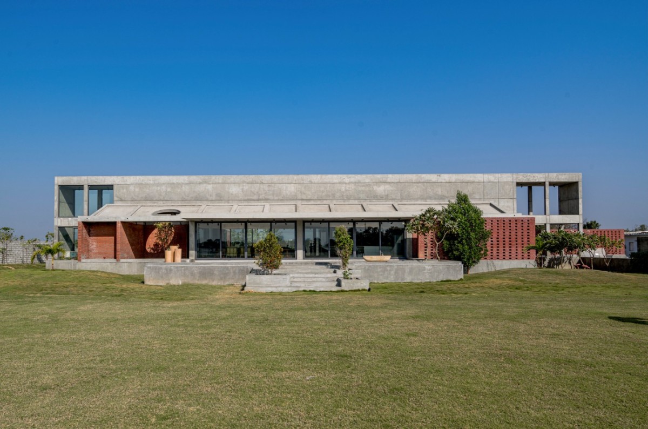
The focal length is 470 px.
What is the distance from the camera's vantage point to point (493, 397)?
552cm

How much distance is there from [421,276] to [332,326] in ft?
39.5

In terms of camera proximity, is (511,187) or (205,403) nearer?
(205,403)

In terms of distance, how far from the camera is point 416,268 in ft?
69.6

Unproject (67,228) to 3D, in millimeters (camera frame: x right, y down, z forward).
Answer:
(-18564, 996, 33750)

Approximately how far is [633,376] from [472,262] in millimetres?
20050

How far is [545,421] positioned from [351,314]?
701 cm

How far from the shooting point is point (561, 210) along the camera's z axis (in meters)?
36.8

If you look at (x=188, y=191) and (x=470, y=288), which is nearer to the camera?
(x=470, y=288)

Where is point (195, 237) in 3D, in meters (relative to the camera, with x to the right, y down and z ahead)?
(-7.63, 1.37, 27.78)

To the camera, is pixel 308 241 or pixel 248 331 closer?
pixel 248 331

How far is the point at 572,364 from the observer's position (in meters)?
6.86

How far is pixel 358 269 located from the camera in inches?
828

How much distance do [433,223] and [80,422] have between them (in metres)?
22.1

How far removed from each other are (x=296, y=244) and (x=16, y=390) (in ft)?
71.3

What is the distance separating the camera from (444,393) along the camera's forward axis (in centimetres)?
568

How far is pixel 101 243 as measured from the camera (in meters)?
28.4

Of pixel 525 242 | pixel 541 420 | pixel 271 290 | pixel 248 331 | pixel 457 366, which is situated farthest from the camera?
pixel 525 242

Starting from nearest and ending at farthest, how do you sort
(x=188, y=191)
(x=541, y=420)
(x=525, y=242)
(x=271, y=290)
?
(x=541, y=420)
(x=271, y=290)
(x=525, y=242)
(x=188, y=191)

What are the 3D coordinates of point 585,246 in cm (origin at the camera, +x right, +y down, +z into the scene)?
(1537, 186, 2742)

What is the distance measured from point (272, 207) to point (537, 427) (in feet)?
85.3

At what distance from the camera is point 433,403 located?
17.6 ft

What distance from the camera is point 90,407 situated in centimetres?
530
